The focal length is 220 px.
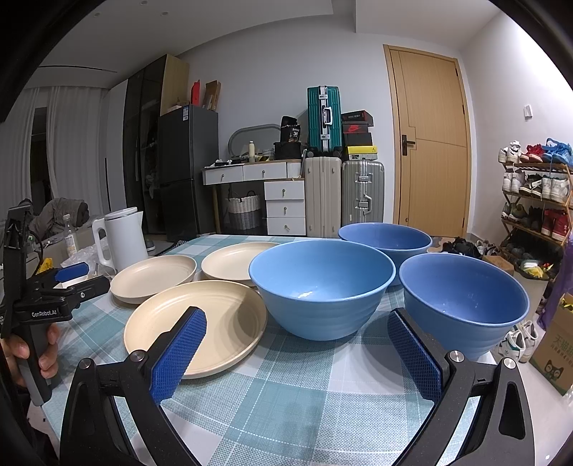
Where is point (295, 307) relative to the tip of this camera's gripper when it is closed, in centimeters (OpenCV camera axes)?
(-0.3, 2.6, 9.5)

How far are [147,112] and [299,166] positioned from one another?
2.611 metres

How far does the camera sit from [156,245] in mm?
2619

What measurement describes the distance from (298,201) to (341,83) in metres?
1.791

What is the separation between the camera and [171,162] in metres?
2.389

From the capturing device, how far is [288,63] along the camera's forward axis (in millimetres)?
2250

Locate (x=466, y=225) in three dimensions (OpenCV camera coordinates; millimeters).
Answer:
(2563, -331, 2577)

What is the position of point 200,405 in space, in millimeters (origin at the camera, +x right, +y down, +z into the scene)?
(-109, 179, 184)

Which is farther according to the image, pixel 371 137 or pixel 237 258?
pixel 371 137

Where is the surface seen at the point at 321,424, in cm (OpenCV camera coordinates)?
(2.5, 18.1, 16.9)

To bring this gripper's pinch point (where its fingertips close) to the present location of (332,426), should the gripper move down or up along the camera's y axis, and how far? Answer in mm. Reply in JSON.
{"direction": "down", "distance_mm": 146}

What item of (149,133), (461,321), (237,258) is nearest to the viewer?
(461,321)

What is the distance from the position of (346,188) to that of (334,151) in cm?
40.7

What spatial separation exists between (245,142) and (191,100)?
3.758 feet

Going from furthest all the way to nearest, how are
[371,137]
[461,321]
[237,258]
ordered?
[371,137] > [237,258] > [461,321]

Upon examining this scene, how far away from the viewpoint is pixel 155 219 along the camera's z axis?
9.404 feet

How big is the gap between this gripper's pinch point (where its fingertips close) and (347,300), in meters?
0.099

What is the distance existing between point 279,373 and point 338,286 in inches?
7.59

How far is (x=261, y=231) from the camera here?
2.608 meters

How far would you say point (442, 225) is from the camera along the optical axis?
2.720 meters

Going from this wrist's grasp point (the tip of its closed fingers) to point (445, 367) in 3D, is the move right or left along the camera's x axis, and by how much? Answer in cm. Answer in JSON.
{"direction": "right", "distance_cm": 5.3}

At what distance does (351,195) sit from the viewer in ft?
7.014

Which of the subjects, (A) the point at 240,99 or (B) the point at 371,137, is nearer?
(B) the point at 371,137

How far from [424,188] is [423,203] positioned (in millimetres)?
227

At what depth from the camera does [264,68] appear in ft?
7.585

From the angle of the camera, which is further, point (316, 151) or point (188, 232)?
point (188, 232)

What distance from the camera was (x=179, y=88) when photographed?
2.384m
